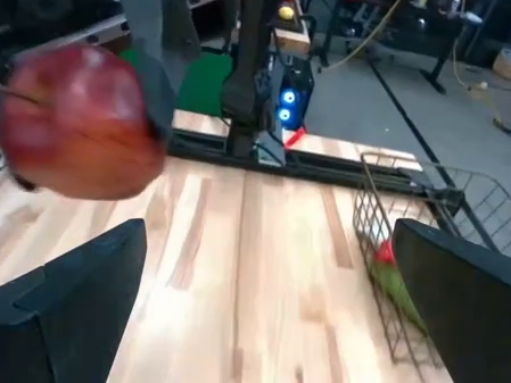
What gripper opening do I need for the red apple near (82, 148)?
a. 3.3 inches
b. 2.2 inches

b

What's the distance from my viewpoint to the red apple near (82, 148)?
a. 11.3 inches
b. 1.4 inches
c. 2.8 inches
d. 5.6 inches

d

